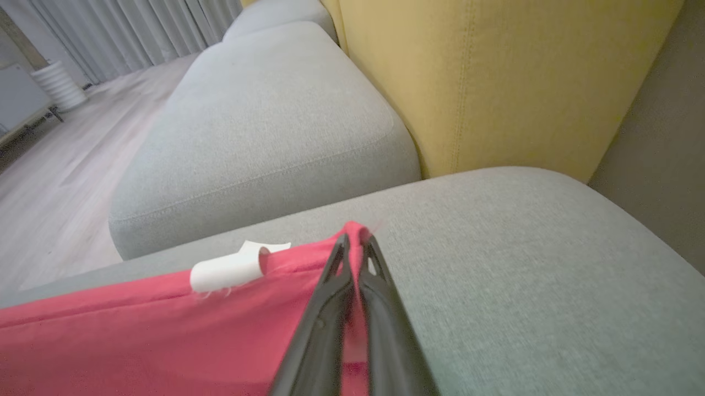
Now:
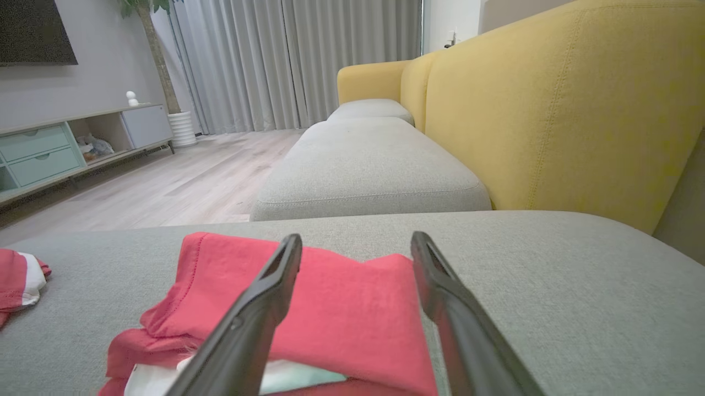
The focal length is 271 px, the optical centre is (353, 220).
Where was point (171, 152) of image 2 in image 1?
[58, 120]
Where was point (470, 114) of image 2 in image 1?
[378, 14]
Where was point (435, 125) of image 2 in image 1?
[351, 27]
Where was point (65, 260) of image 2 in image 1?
out of view
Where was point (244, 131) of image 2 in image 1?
[141, 68]
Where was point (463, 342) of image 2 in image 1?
on the gripper
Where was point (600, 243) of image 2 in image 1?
[534, 256]
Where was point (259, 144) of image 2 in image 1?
[161, 84]
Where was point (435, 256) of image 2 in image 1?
on the gripper
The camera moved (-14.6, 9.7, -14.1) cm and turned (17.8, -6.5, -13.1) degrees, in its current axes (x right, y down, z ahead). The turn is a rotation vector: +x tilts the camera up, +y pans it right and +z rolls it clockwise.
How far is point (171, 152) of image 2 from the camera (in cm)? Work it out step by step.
Same point in image 1: (58, 120)
Lens distortion: too large to triangulate
Depth by eye ≈ 284.7 cm
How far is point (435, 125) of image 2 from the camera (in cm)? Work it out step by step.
Same point in image 1: (351, 27)
Lens distortion: small
With the camera's turn undone = (351, 27) rotated by (-17.8, 6.5, 13.1) degrees = (409, 139)
Parallax in x = 409 − 435 = -26 px
Pixels from centre = 409 − 353 = 56 px
Depth = (focal length × move right − pixels from centre × move ahead) ÷ parallax = (271 × (-14.6) − 56 × (-14.1)) ÷ (-26) = (-3956.6 − (-789.6)) ÷ (-26) = -3167 ÷ (-26) = 121.8 cm
